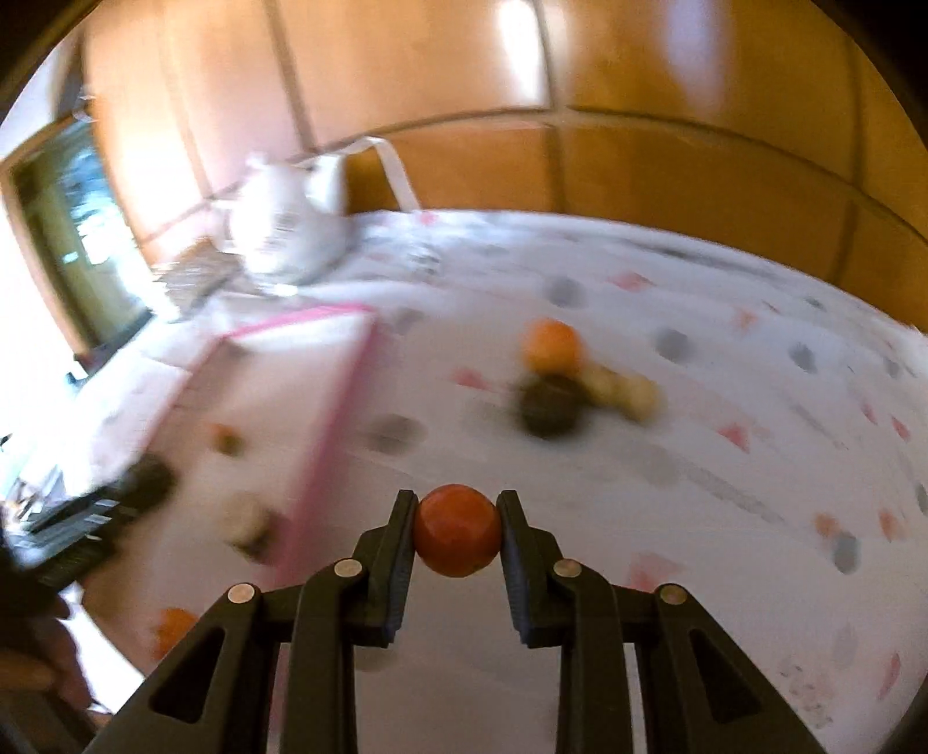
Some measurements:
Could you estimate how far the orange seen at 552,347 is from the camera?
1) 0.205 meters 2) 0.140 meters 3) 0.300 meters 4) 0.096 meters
1
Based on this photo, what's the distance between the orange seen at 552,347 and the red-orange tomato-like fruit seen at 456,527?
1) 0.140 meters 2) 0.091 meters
1
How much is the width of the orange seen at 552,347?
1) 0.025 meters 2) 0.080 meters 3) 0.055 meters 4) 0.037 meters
4
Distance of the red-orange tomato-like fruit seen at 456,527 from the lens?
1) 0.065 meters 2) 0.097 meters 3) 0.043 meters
2
